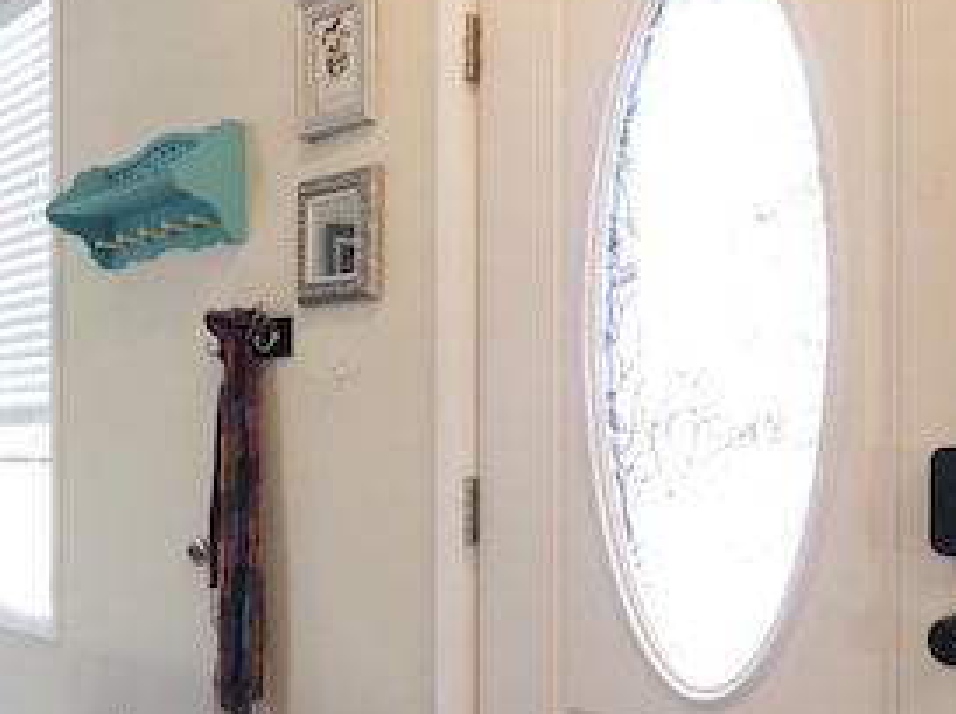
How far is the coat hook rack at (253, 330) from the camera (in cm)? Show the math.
Edges: (206, 333), (294, 333)
Actual span ≈ 17.0 cm
Span in the image = 294 - 206 = 88 px
Focal length ≈ 1260 px
Distance = focal length * actual span / span in the image = 1260 * 17.0 / 88 = 243.4 cm
